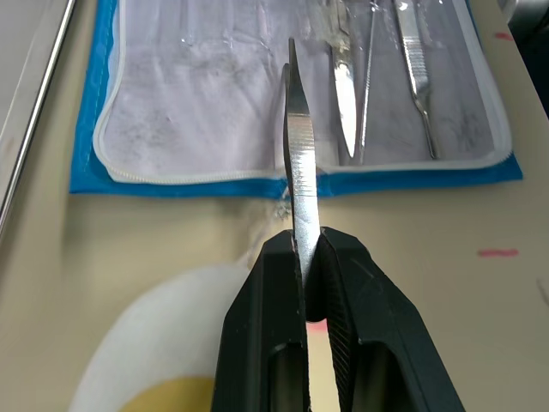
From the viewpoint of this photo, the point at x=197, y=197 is 0.136 metres away.
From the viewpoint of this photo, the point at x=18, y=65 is 0.177 metres away.
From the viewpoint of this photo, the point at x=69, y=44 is 0.167 metres away.
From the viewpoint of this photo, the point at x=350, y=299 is 0.066 metres away.
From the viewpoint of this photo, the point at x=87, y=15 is 0.171 metres away.
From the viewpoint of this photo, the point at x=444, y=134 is 0.144 metres away.
